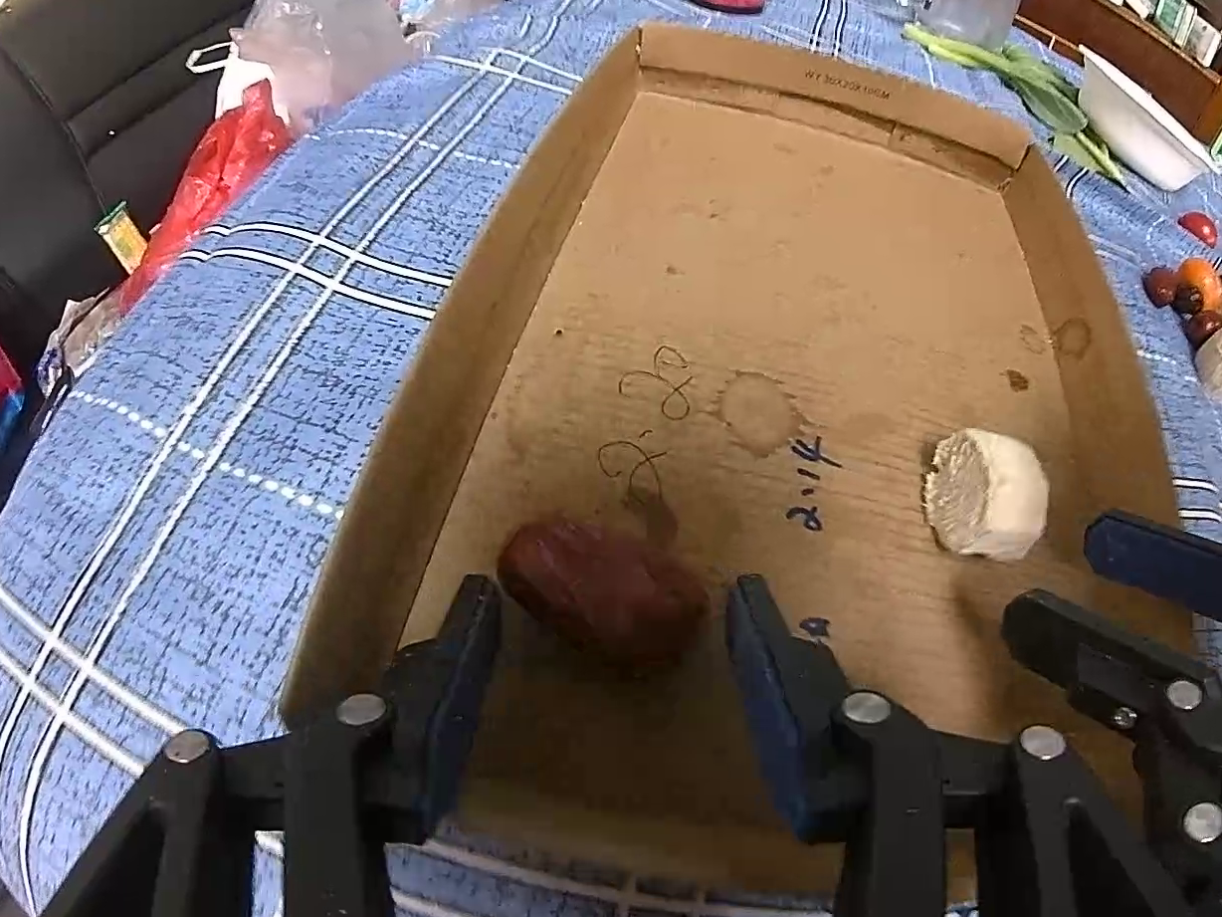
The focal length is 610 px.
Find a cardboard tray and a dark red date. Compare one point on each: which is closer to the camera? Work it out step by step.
Cardboard tray: pixel (816, 237), depth ≈ 21.4 cm
Dark red date: pixel (606, 590), depth ≈ 11.2 cm
Depths: 11.2 < 21.4
Closer to the camera: dark red date
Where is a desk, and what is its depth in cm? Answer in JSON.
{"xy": [218, 355], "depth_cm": 16.3}
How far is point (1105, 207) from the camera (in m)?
0.267
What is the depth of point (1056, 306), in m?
0.200
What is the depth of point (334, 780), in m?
0.060
